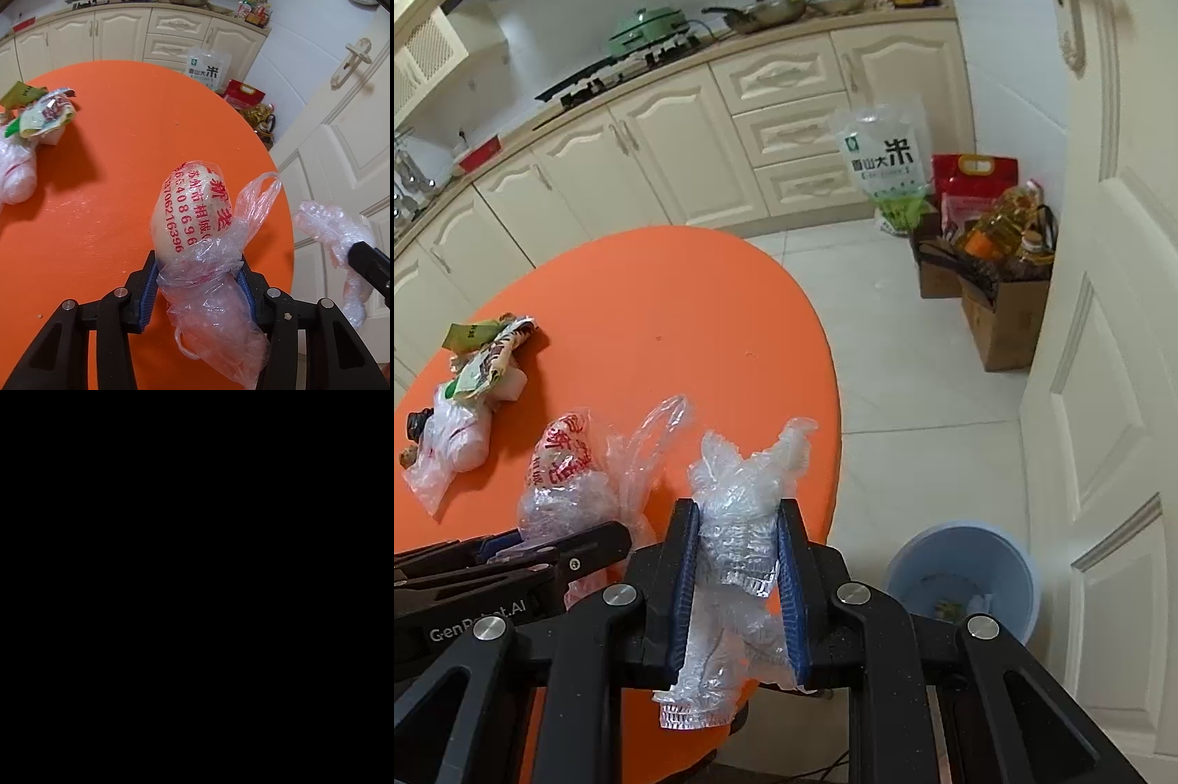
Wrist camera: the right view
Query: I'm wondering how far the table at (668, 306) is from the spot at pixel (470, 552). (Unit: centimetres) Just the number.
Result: 23
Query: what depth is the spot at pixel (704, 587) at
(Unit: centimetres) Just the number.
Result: 12
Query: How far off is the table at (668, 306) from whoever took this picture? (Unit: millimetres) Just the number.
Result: 326
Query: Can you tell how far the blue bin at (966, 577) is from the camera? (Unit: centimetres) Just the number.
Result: 73
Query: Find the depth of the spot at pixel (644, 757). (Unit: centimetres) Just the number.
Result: 13
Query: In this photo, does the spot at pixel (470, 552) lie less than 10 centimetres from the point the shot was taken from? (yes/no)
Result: No
